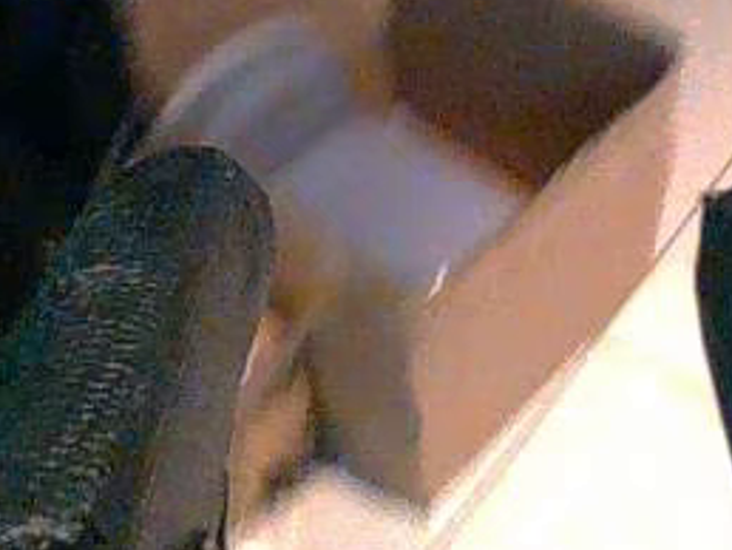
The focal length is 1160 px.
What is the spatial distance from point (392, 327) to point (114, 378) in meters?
0.653

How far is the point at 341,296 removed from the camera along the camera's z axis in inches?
29.05

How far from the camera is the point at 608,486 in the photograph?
875mm

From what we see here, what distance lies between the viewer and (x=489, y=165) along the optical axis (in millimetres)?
1002

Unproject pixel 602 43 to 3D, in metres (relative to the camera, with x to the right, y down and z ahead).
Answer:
(0.175, -0.170, 0.836)

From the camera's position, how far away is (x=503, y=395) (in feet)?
2.834

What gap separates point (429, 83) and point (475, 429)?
30.7cm

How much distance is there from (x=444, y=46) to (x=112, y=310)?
0.903 meters

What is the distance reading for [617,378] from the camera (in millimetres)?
916

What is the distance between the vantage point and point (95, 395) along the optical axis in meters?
0.068

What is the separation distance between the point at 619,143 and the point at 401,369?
21.1 cm

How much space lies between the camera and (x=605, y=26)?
82.5 centimetres

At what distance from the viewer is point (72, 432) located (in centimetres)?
6.5

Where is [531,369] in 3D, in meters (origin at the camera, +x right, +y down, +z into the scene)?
(0.124, 0.070, 0.877)

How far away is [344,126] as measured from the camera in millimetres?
895

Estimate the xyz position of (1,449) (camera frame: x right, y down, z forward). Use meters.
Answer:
(-0.020, 0.009, 0.064)

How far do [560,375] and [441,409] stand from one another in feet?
0.520
